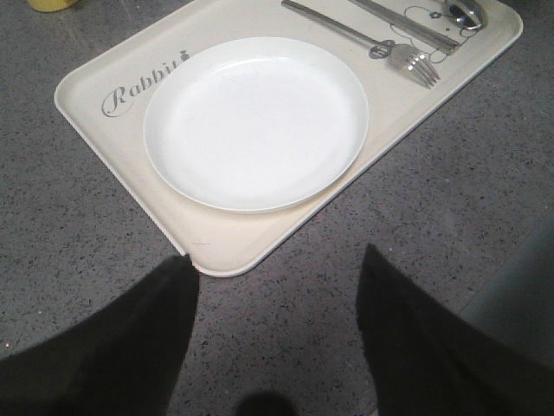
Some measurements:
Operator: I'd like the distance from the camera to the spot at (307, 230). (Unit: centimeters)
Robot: 31.1 cm
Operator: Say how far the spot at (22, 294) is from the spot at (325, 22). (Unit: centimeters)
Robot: 35.7 cm
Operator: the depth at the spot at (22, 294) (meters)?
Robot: 0.304 m
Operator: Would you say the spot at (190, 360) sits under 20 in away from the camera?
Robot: yes
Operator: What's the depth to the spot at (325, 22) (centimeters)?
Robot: 43.0 cm
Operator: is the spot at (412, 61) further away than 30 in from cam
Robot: no
